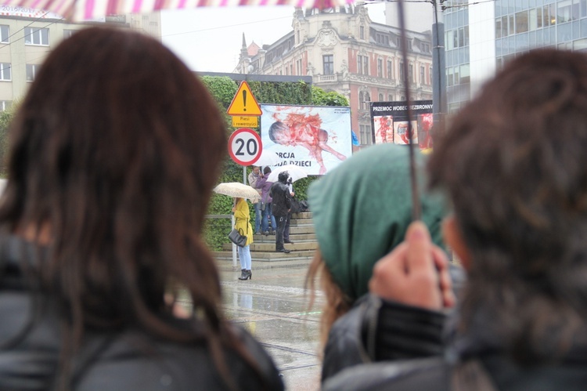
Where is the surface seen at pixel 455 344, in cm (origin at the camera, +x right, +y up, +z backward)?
(25, -23, -120)

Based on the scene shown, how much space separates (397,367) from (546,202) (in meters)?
0.37

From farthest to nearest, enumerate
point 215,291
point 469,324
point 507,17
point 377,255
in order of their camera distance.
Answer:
point 507,17, point 377,255, point 215,291, point 469,324

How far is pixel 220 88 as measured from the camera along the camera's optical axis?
22.5 meters

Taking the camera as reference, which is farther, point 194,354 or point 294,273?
point 294,273

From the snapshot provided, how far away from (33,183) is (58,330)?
10.5 inches

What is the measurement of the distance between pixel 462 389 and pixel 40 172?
804mm

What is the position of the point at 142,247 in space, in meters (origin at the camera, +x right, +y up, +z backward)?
(-0.26, -0.09, -1.33)

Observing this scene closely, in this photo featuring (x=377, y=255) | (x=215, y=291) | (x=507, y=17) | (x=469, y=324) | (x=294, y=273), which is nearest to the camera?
(x=469, y=324)

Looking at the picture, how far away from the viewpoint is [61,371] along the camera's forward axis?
4.11 ft

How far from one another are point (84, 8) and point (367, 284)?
4.38 ft

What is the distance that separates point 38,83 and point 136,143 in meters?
0.23

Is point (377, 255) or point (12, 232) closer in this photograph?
point (12, 232)

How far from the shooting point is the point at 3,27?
224ft

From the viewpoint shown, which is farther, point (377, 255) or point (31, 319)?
point (377, 255)

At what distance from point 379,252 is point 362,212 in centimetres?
12

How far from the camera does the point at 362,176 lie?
212 centimetres

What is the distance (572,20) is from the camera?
54781 millimetres

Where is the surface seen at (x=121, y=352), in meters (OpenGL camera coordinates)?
(-0.29, -0.26, -1.28)

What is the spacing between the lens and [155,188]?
52.9 inches

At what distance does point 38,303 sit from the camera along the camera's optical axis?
1.28m

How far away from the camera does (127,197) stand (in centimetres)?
132

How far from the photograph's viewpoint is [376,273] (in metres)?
1.46
